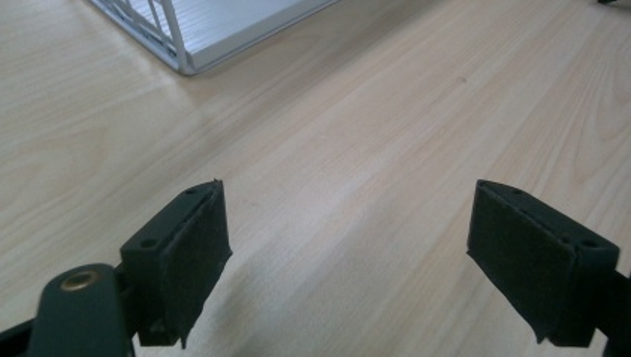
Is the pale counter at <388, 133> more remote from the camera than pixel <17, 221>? yes
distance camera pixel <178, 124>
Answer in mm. 159 millimetres
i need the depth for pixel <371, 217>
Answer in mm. 142 millimetres
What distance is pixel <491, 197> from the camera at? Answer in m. 0.087 metres
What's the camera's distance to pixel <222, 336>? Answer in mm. 111 millimetres
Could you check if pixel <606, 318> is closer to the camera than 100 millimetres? yes
